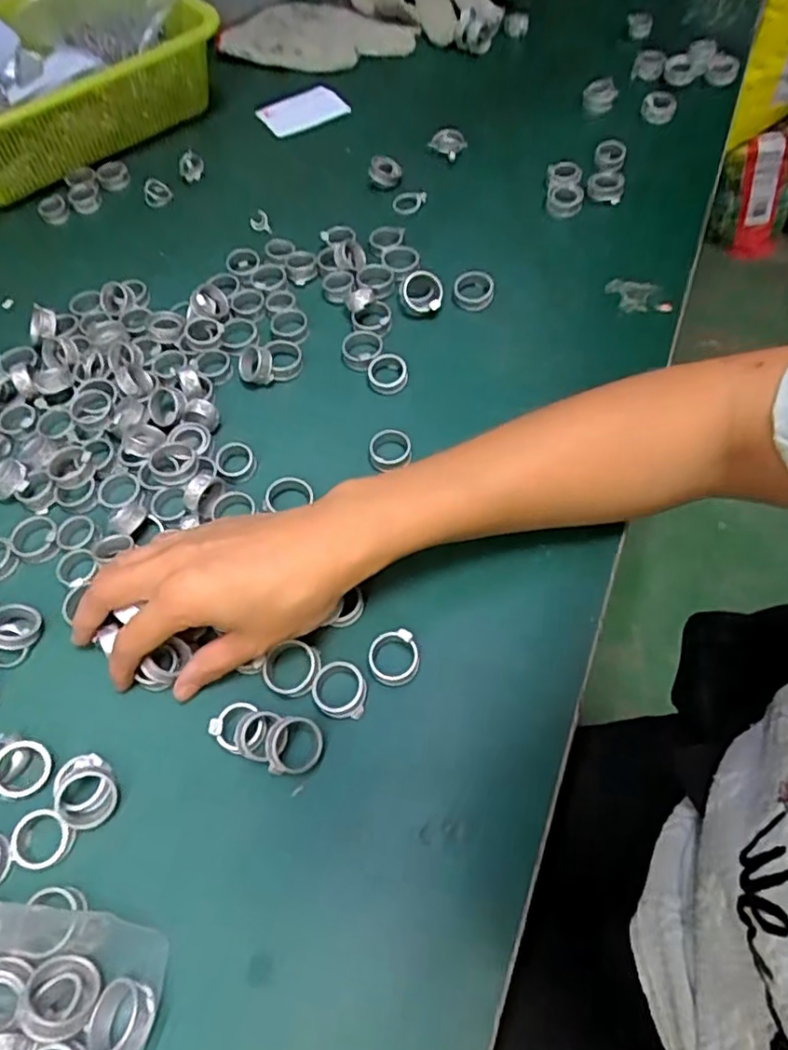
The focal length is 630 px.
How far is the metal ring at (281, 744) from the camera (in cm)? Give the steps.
Endpoints: (294, 716), (294, 775)
Actual size ~ 2.8 cm
Size in pixels = 775 - 716 = 59 px
Depth = focal length * actual size / size in pixels = 630 * 2.8 / 59 = 29.9 cm
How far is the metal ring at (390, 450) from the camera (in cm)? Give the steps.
Endpoints: (368, 450), (411, 450)
Actual size ~ 2.6 cm
Size in pixels = 411 - 368 = 43 px
Depth = focal length * actual size / size in pixels = 630 * 2.6 / 43 = 38.1 cm
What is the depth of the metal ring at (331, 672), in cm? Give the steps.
Endpoints: (338, 661), (338, 720)
Actual size ~ 2.9 cm
Size in pixels = 720 - 661 = 59 px
Depth = focal length * actual size / size in pixels = 630 * 2.9 / 59 = 31.0 cm
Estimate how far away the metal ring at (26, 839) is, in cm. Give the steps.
Endpoints: (9, 840), (74, 840)
Actual size ~ 2.9 cm
Size in pixels = 74 - 9 = 65 px
Depth = focal length * actual size / size in pixels = 630 * 2.9 / 65 = 28.1 cm
